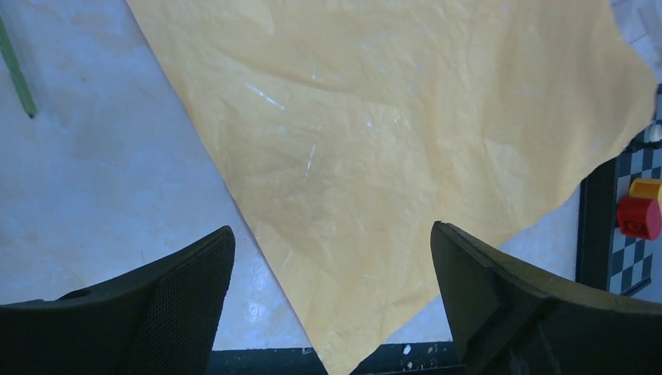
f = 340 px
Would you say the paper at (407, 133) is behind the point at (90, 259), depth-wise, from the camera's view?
Yep.
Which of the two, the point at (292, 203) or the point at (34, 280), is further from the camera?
point at (292, 203)
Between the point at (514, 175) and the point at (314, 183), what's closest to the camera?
point at (314, 183)
